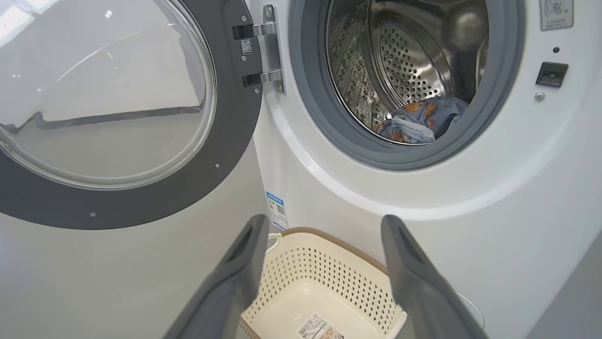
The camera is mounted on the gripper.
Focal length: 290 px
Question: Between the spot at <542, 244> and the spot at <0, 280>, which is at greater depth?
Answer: The spot at <0, 280>

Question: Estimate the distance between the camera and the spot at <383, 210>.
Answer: 459 mm

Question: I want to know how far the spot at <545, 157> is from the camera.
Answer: 268 mm

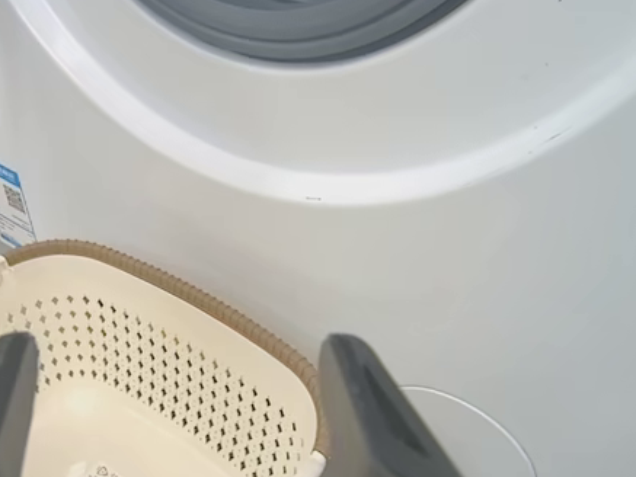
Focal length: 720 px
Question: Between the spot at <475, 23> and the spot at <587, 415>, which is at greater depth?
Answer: The spot at <587, 415>

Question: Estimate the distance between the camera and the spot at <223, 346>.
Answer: 475 mm

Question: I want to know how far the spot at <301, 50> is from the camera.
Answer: 375 mm

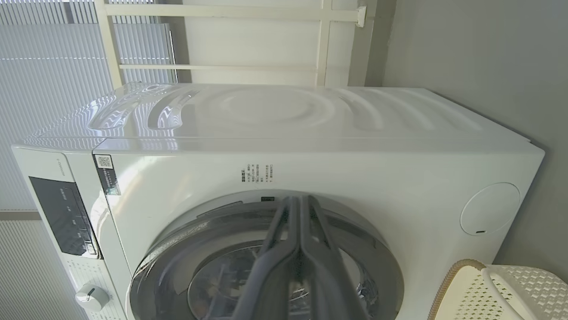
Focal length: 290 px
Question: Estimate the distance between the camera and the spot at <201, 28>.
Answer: 1052 mm

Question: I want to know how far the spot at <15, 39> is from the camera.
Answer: 1098 mm

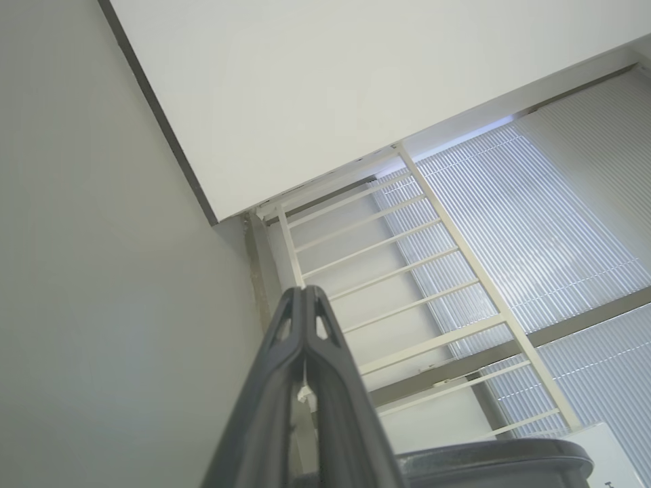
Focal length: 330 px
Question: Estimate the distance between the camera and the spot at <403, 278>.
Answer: 1463 mm

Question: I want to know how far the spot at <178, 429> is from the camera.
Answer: 782 mm

